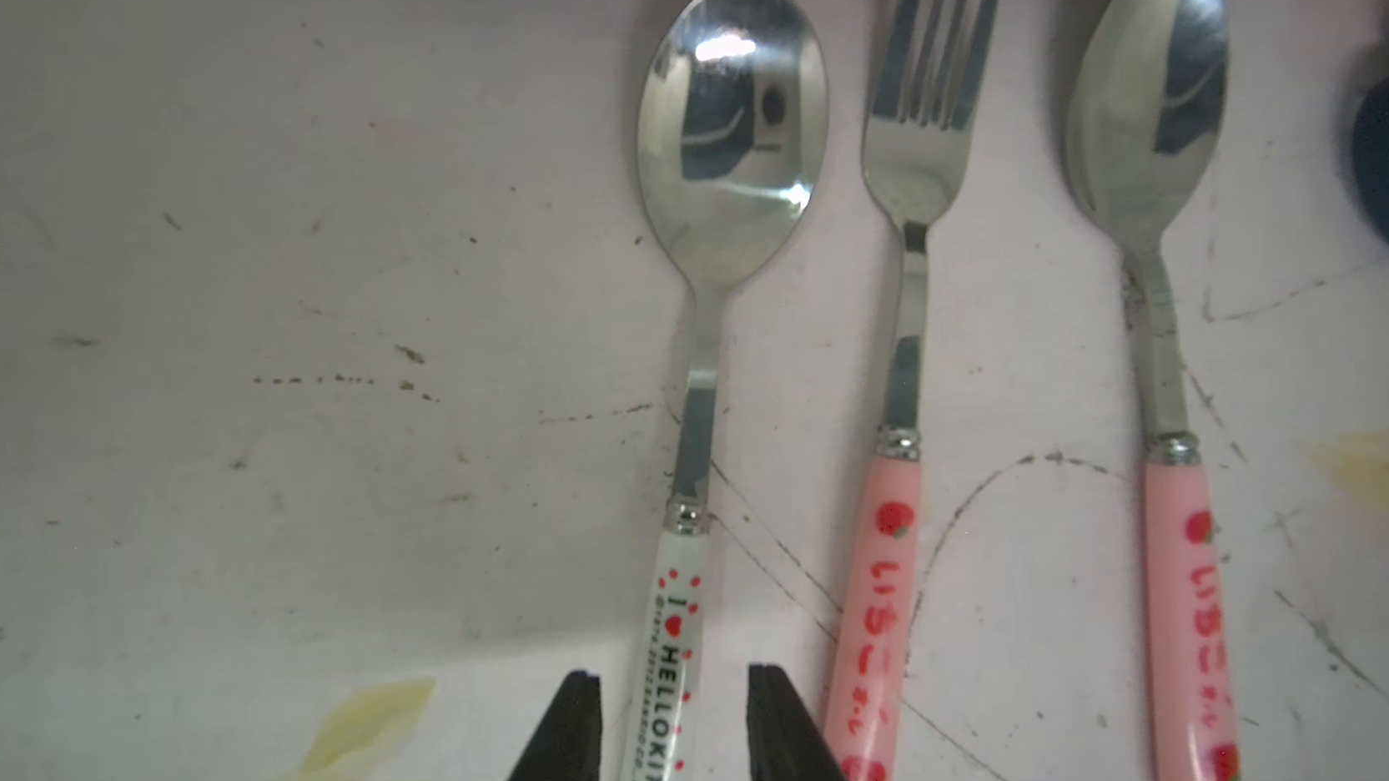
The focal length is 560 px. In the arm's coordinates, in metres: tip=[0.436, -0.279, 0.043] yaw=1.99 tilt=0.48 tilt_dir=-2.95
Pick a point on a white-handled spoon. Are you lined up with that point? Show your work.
White-handled spoon: pixel (691, 434)
Where the gripper would land: (668, 659)
Error right in the picture ~ 0.006 m
Error up in the picture ~ 0.041 m
Picture right, in the arm's axes = (cos(yaw), sin(yaw)) = (cos(1.99), sin(1.99)) = (-0.407, 0.913)
Picture up, in the arm's axes = (-sin(yaw), cos(yaw)) = (-0.913, -0.407)
Move = error right * picture right + error up * picture up = 0.006 * (-0.407, 0.913) + 0.041 * (-0.913, -0.407) = (-0.040, -0.011) m
Goal = tip + move = (0.436, -0.279) + (-0.040, -0.011) = (0.396, -0.290) m
Distance to move = sqrt((-0.040)**2 + (-0.011)**2) = 0.041 m
Lined up (within 0.02 m)? 0.041 >= 0.02, so no
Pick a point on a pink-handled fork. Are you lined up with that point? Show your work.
Pink-handled fork: pixel (906, 329)
Where the gripper would land: (668, 659)
Error right in the picture ~ 0.051 m
Error up in the picture ~ 0.060 m
Picture right, in the arm's axes = (cos(yaw), sin(yaw)) = (cos(1.99), sin(1.99)) = (-0.407, 0.913)
Picture up, in the arm's axes = (-sin(yaw), cos(yaw)) = (-0.913, -0.407)
Move = error right * picture right + error up * picture up = 0.051 * (-0.407, 0.913) + 0.060 * (-0.913, -0.407) = (-0.076, 0.022) m
Goal = tip + move = (0.436, -0.279) + (-0.076, 0.022) = (0.360, -0.257) m
Distance to move = sqrt((-0.076)**2 + 0.022**2) = 0.079 m
Lined up (within 0.02 m)? 0.079 >= 0.02, so no
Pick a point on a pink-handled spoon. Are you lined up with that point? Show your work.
Pink-handled spoon: pixel (1162, 362)
Where the gripper would land: (668, 659)
Error right in the picture ~ 0.108 m
Error up in the picture ~ 0.054 m
Picture right, in the arm's axes = (cos(yaw), sin(yaw)) = (cos(1.99), sin(1.99)) = (-0.407, 0.913)
Picture up, in the arm's axes = (-sin(yaw), cos(yaw)) = (-0.913, -0.407)
Move = error right * picture right + error up * picture up = 0.108 * (-0.407, 0.913) + 0.054 * (-0.913, -0.407) = (-0.093, 0.077) m
Goal = tip + move = (0.436, -0.279) + (-0.093, 0.077) = (0.343, -0.202) m
Distance to move = sqrt((-0.093)**2 + 0.077**2) = 0.121 m
Lined up (within 0.02 m)? 0.121 >= 0.02, so no
